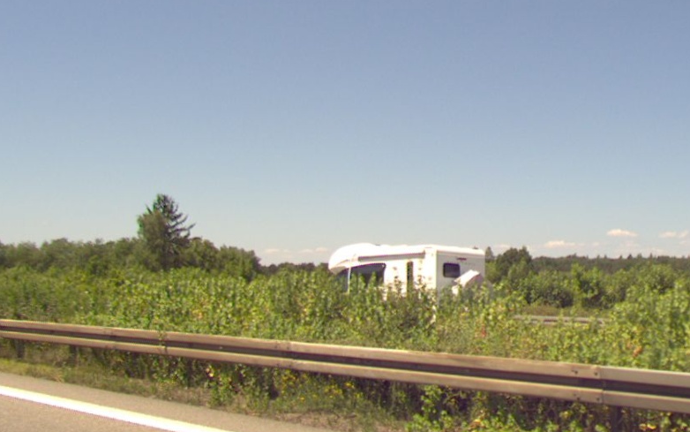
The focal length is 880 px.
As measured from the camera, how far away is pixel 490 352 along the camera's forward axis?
8411mm

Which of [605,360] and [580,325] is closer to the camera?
[605,360]

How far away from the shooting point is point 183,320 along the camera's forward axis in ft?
45.1

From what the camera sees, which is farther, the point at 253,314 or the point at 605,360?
the point at 253,314

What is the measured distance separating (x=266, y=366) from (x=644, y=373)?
4763mm

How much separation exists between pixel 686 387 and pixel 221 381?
634cm

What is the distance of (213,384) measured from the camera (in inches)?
453

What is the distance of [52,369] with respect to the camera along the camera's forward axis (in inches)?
565

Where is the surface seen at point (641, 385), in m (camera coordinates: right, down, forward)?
(2.23, 1.24, 6.36)

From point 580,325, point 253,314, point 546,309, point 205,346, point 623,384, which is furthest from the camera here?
point 546,309

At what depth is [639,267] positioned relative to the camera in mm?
37540

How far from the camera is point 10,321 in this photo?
16.9 m

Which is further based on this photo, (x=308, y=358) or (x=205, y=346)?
(x=205, y=346)

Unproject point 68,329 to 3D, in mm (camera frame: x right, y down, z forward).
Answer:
(-3980, 1627, 13617)

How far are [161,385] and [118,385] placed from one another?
636 millimetres

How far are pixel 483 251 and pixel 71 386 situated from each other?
1421cm

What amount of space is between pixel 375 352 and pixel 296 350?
1.24m

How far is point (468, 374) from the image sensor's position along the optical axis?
7683 mm

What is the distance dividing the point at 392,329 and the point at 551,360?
126 inches

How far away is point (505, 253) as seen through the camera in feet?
79.9

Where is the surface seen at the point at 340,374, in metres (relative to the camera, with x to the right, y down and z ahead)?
(-0.03, 1.56, 8.97)

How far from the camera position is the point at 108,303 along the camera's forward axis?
1401 centimetres

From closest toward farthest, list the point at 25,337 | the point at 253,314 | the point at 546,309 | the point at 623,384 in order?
1. the point at 623,384
2. the point at 253,314
3. the point at 25,337
4. the point at 546,309
